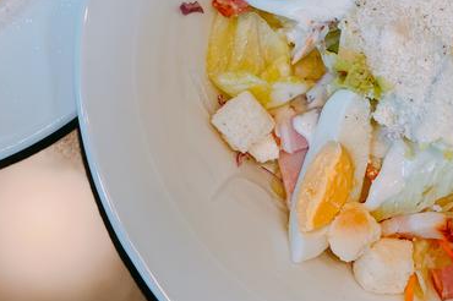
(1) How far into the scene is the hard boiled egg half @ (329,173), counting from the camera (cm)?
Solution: 40.1 centimeters
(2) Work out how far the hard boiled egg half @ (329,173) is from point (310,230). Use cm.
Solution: 2.0 centimeters
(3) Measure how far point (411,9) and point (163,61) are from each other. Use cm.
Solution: 8.2 centimeters
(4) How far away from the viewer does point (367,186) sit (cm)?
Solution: 41.8 centimeters
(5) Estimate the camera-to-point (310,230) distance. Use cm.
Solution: 40.2 centimeters
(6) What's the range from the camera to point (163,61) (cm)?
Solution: 40.9 centimeters
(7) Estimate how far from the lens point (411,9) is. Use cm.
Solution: 39.9 centimeters
